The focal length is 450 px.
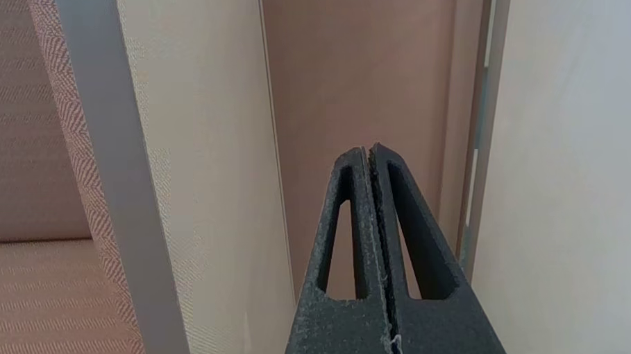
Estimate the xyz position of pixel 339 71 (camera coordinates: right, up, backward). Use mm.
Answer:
(32, 137, -594)

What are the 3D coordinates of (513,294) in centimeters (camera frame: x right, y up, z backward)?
(32.7, -19.4, -73.7)

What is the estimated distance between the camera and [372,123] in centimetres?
62.8

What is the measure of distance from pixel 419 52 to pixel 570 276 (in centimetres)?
45.0

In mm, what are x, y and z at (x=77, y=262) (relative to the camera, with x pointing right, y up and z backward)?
(-289, -105, -554)

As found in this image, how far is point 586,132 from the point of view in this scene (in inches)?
23.67

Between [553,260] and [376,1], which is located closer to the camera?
[376,1]

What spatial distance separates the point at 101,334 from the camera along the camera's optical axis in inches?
18.83

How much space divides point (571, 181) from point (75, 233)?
0.688 m

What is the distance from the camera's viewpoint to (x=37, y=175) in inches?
21.65

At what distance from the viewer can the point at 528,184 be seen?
639mm

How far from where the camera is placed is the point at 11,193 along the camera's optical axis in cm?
56.2

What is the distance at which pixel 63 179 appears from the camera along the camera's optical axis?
0.559 metres

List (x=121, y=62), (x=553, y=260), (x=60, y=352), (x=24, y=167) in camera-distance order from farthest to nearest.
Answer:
(x=553, y=260) > (x=24, y=167) > (x=60, y=352) > (x=121, y=62)

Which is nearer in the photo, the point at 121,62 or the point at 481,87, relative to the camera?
the point at 121,62

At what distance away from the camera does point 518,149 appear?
24.10 inches

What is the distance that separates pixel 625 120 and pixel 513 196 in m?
0.175

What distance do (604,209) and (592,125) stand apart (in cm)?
14.6

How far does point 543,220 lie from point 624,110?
18.6 cm

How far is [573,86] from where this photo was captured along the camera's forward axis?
22.46 inches

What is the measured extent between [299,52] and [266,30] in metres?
0.049

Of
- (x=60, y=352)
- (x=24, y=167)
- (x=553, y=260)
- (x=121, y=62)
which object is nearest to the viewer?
(x=121, y=62)

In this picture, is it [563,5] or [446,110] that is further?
[446,110]
